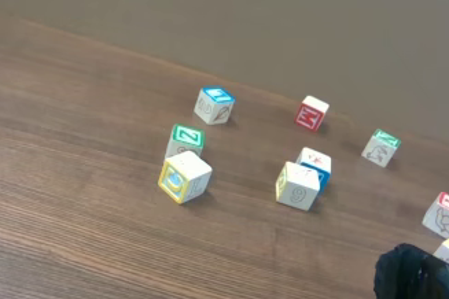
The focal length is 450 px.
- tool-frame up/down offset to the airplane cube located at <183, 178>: 14.0 cm down
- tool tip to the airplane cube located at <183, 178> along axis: 23.5 cm
